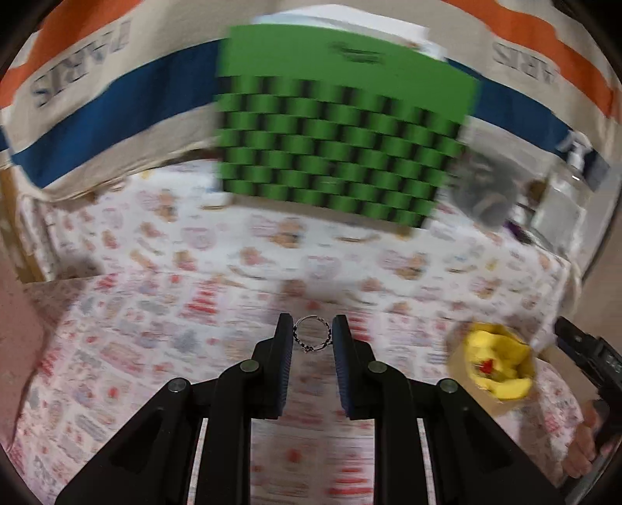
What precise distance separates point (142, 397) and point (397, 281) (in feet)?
0.943

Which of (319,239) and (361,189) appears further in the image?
(319,239)

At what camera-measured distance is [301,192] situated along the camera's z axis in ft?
0.569

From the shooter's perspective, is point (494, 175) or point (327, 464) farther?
point (494, 175)

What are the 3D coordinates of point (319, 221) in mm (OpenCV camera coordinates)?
(9, -34, 213)

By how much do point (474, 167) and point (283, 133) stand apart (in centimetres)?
21.6

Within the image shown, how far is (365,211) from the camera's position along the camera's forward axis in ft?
0.586

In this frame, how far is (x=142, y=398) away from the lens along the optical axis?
14.8cm

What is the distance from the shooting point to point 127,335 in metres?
0.199

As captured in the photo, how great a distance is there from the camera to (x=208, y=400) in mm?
68

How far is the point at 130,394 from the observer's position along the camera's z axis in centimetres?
14.7

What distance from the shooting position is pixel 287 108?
13.3 centimetres

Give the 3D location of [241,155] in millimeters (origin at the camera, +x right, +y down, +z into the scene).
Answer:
(-50, -76, 156)

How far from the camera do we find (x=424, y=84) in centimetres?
11.0

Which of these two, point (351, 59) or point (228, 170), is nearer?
point (351, 59)

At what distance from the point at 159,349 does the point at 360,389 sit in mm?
218

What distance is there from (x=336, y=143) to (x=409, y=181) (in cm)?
6.0
